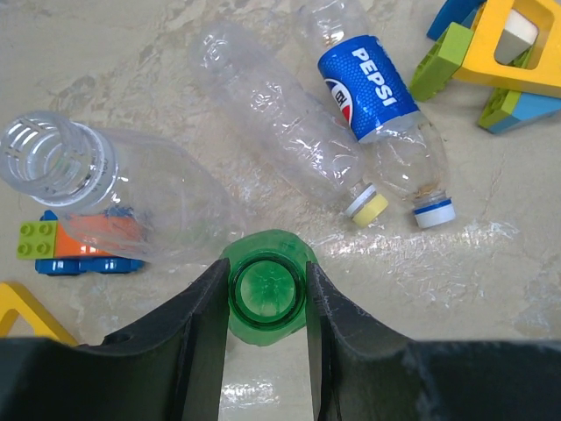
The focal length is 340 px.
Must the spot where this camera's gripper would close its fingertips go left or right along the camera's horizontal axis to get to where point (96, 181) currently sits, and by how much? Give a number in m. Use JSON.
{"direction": "left", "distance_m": 0.057}

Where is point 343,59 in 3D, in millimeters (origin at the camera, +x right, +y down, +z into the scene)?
(46, -123, 272)

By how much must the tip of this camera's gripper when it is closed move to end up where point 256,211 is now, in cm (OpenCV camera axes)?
(-1.9, -2.6, 16.1)

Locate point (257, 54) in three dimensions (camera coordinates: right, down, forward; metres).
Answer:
(-0.024, -0.132, 0.284)

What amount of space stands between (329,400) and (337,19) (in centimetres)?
32.5

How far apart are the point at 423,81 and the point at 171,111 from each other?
0.235 meters

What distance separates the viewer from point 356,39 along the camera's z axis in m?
0.275

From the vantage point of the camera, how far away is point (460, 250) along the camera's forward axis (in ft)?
0.948

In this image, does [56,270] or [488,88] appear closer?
[56,270]

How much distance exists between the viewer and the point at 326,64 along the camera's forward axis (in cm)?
27.8

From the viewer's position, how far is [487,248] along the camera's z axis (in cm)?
28.8

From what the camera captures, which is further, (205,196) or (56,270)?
(56,270)

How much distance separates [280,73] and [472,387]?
28.0cm

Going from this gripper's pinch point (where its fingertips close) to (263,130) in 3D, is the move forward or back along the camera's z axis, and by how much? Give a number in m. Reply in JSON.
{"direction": "forward", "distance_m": 0.123}

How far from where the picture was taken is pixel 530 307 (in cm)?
27.6

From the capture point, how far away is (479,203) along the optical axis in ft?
0.969

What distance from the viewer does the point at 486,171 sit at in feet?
0.984

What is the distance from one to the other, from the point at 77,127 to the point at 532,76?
0.304 meters

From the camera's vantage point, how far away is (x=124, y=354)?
0.165 feet

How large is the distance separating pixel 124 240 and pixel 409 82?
289mm

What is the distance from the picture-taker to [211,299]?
0.103 m

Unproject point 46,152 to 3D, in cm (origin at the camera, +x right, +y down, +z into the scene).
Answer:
(-7.4, -1.9, 10.5)

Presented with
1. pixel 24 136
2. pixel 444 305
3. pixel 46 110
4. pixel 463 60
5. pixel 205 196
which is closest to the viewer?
pixel 24 136

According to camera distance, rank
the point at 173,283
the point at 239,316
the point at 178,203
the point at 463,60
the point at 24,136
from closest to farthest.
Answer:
the point at 24,136 < the point at 239,316 < the point at 178,203 < the point at 463,60 < the point at 173,283

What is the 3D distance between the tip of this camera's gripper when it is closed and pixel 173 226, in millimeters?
51

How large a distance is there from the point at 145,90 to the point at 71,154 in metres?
0.269

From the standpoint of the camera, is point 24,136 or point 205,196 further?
point 205,196
